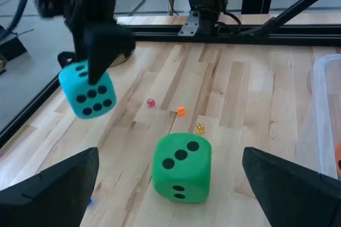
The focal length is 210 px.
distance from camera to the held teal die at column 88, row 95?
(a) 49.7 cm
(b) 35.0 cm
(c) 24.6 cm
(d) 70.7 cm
b
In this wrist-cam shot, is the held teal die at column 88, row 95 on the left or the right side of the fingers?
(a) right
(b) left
b
